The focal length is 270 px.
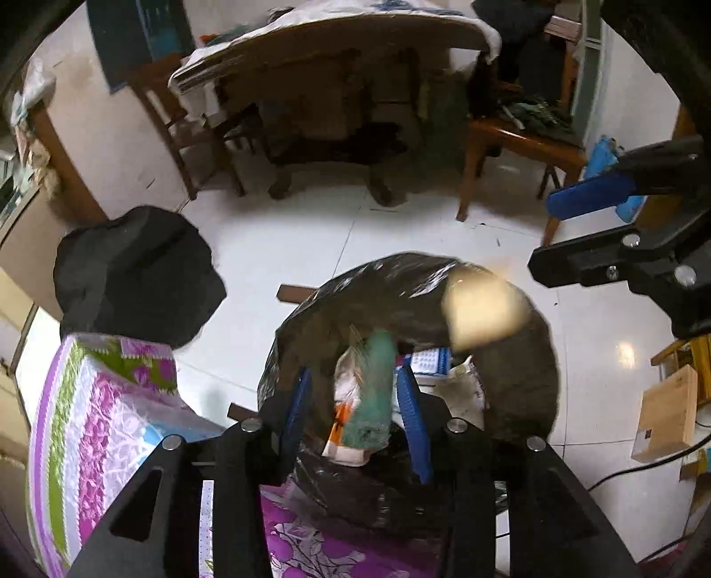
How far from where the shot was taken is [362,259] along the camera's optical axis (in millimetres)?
904

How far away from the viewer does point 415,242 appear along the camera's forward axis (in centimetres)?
92.3

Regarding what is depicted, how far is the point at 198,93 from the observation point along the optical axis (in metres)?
0.585

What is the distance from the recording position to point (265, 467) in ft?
0.215

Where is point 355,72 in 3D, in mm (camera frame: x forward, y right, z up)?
(529, 2, 601)

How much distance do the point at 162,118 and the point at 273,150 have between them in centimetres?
70.9

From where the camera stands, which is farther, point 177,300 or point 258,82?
point 177,300

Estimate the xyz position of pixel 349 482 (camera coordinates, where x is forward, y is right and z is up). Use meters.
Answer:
(0.147, -0.003, -0.114)

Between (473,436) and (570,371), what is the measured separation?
820 millimetres

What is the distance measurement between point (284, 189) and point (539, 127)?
1.056m

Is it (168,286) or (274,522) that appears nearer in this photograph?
(274,522)

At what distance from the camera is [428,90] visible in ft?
3.238

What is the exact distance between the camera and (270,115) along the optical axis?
115.5 centimetres

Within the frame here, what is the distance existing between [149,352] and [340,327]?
0.397 metres

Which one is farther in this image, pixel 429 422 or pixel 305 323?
pixel 305 323

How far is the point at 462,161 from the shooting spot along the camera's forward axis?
115.9 centimetres

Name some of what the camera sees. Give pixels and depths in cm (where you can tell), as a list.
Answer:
- wooden table (329,35)
- green scourer (371,395)
- bin bag (525,355): 20.8 cm
- white floor (289,240): 100.5 cm
- chair (510,138): 59.7 cm
- paper rubbish (347,444)

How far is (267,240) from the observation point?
1021mm
